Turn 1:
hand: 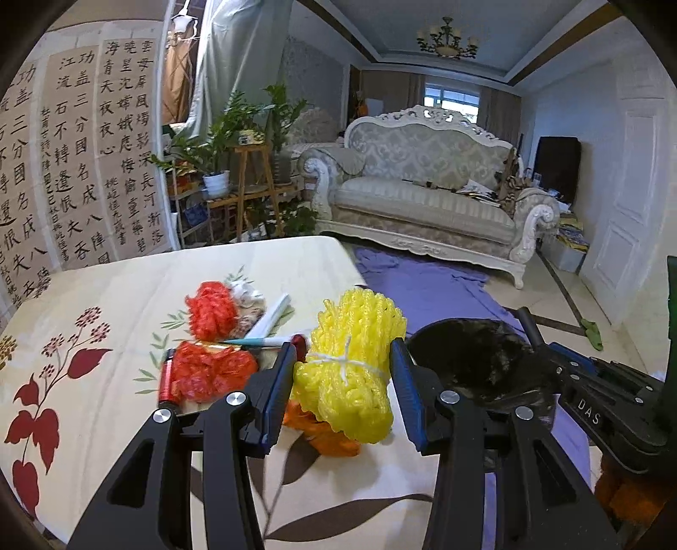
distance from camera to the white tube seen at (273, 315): 1ft
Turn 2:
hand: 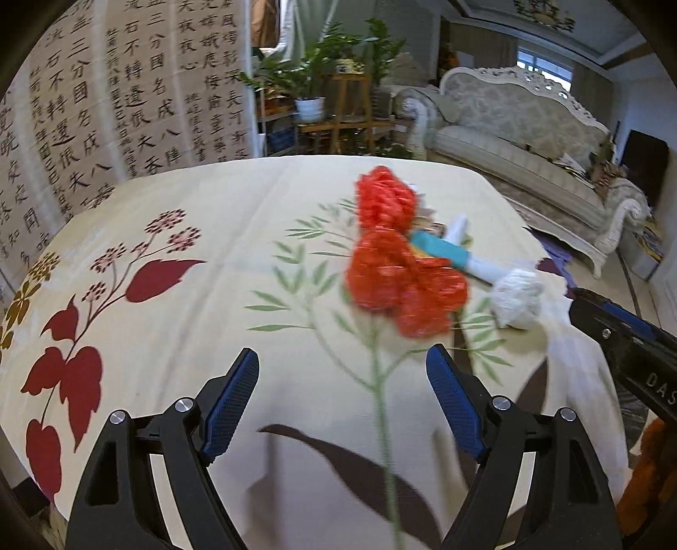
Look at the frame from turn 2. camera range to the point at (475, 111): 5ft
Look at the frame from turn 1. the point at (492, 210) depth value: 5ft
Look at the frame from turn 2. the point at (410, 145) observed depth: 5ft
